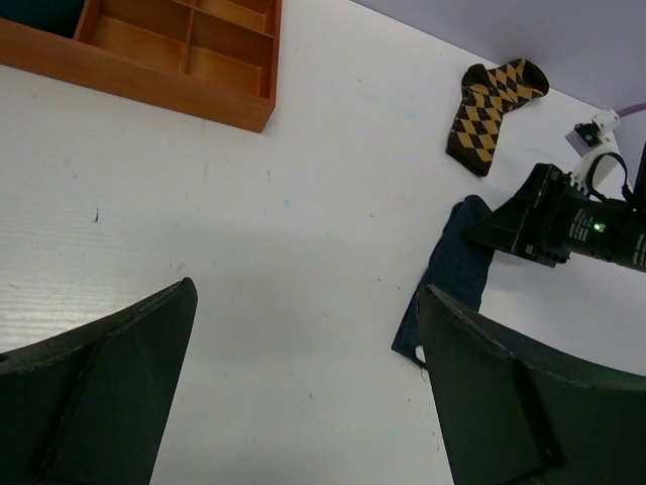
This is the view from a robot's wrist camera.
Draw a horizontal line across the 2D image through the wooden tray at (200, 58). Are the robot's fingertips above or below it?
Below.

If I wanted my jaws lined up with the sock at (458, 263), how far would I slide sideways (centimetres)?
Right 16.8 centimetres.

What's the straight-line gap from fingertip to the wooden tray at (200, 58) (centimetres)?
37.0 centimetres.

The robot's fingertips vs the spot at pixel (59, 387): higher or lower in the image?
Higher.

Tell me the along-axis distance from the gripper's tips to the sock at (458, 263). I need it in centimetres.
20.6 centimetres.

